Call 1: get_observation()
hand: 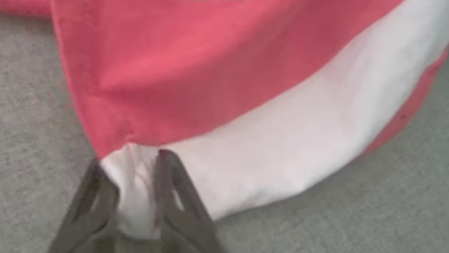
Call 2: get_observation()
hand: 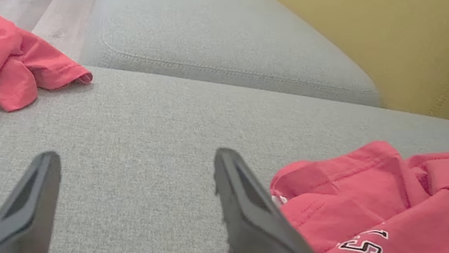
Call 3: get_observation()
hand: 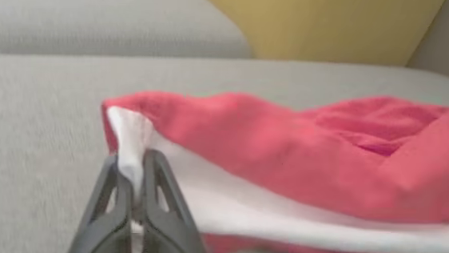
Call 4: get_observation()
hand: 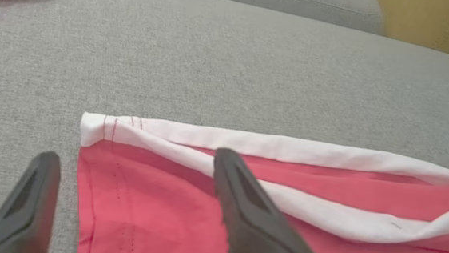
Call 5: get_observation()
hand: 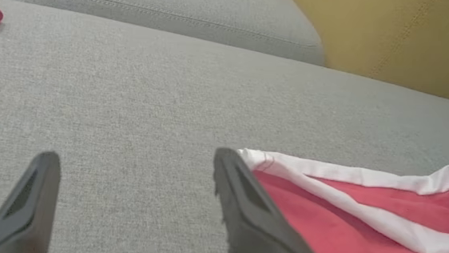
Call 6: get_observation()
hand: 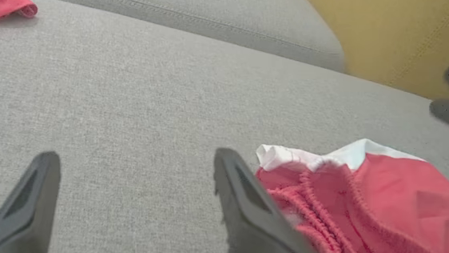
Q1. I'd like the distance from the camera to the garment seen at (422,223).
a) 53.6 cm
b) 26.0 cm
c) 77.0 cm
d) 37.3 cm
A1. b

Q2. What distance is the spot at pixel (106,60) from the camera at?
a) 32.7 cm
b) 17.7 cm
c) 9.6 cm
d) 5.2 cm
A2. a

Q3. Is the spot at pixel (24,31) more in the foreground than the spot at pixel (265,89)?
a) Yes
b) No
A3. a

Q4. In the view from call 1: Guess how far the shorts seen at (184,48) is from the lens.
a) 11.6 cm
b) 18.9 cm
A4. a

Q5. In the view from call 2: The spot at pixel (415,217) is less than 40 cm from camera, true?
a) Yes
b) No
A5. a

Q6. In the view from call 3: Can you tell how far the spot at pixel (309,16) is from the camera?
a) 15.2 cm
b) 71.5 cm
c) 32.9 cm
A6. b

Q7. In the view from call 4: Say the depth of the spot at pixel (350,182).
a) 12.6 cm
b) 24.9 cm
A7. b

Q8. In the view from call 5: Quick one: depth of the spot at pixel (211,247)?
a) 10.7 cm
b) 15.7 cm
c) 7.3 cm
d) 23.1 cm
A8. d

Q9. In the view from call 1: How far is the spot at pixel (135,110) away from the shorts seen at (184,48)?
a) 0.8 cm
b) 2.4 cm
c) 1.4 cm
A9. b

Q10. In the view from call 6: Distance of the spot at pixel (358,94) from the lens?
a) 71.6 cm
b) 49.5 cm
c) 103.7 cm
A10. b

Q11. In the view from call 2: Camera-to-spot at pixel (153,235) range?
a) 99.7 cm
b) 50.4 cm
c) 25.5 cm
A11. c

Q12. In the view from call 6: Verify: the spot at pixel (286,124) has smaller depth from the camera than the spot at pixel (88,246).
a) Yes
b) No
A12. b

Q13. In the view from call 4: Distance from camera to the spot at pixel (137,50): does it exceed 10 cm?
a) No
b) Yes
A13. b

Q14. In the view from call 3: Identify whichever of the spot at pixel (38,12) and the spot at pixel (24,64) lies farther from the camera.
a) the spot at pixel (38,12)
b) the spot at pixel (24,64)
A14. a

